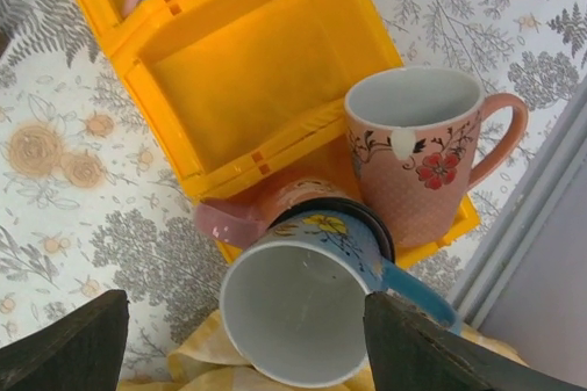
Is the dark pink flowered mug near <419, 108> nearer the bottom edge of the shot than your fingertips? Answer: No.
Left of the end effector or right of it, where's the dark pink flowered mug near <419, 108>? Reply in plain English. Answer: Right, no doubt.
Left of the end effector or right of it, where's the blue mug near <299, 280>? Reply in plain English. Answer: Right, no doubt.
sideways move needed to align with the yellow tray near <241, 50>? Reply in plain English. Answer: That's 0.005 m left.
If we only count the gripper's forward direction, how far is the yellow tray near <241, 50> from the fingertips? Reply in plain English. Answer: 0.301 m in the pointing direction.
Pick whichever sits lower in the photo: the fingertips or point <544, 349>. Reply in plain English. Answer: In the photo, point <544, 349> appears lower than the fingertips.
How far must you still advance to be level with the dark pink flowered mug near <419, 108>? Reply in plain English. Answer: About 0.191 m along the axis.
